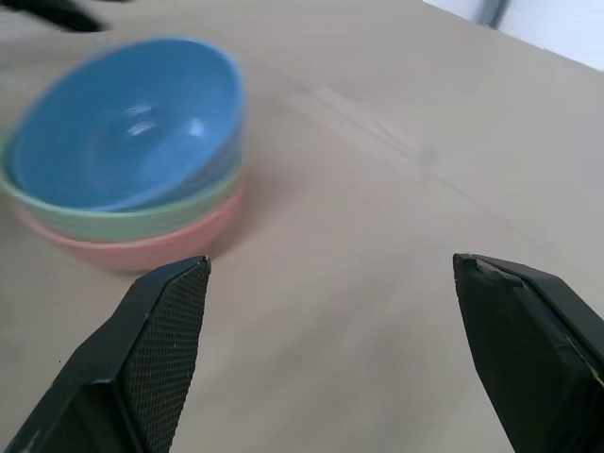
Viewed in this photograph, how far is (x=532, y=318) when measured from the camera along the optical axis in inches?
2.58

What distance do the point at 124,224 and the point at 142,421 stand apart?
0.471 ft

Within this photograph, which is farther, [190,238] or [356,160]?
[356,160]

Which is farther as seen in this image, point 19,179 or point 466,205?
point 466,205

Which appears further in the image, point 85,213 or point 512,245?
point 512,245

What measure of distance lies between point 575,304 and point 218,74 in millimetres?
239

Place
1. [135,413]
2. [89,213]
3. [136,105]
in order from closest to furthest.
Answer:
1. [135,413]
2. [89,213]
3. [136,105]

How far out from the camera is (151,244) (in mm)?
200

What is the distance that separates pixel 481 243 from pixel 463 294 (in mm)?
223

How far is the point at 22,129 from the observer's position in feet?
0.719

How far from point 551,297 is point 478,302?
0.019 metres

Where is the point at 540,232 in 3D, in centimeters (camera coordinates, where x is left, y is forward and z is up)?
(-20.5, 31.0, -0.5)

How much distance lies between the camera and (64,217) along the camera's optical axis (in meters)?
0.186

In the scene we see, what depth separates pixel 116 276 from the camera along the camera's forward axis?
0.245 metres

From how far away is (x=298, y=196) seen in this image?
12.08 inches

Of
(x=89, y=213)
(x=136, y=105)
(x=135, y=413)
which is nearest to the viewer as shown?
(x=135, y=413)

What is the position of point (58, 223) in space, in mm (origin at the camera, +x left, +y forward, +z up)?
(124, 192, 2)

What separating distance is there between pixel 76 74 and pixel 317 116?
0.725 feet

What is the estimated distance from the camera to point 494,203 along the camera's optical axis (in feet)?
1.078

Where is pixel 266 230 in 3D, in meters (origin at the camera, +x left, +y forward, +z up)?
(0.023, 0.279, -0.003)

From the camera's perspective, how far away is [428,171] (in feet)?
1.144

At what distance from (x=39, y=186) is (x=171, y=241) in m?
0.088

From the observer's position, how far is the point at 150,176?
26.7 centimetres
